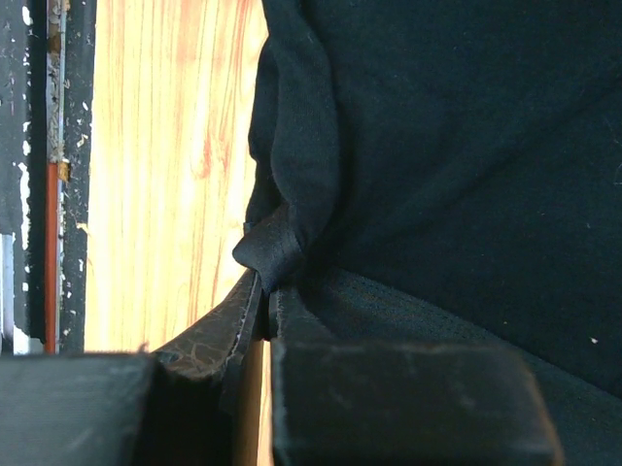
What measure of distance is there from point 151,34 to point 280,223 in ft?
0.32

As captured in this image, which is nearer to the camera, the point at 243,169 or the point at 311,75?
the point at 311,75

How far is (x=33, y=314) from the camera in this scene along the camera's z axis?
0.21m

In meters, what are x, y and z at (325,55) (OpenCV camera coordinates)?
(0.004, -0.058, 0.136)

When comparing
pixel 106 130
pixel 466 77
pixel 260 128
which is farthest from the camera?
pixel 106 130

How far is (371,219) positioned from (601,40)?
0.257 feet

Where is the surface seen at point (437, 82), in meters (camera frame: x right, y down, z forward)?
(0.038, -0.045, 0.127)

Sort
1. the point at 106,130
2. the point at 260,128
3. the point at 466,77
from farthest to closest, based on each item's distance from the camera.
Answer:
the point at 106,130 → the point at 260,128 → the point at 466,77

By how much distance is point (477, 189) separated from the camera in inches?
5.13

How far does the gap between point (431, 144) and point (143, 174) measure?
0.12 m

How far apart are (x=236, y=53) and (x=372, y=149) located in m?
0.07

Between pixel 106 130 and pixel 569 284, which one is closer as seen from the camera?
pixel 569 284

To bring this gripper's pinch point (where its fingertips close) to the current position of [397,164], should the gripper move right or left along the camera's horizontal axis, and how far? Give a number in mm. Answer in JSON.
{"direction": "right", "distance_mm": 42}

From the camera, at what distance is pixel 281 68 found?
0.467 ft

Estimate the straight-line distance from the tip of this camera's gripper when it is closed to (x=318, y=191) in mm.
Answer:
37

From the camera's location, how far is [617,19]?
0.379 ft

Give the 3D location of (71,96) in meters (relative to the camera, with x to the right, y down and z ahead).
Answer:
(-0.114, -0.065, 0.190)

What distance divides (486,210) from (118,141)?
5.78 inches

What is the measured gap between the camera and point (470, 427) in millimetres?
31

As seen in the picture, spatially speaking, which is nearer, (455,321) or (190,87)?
(455,321)

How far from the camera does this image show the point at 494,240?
13.1 cm

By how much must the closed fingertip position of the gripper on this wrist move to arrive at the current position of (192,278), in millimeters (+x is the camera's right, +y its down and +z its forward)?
(-35, 2, 26)

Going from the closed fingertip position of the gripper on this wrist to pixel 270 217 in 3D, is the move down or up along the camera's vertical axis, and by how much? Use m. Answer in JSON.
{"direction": "up", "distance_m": 0.022}

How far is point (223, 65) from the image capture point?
6.13 inches

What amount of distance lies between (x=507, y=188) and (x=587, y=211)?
22 mm

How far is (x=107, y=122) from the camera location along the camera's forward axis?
173 mm

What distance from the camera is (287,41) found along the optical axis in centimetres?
14.1
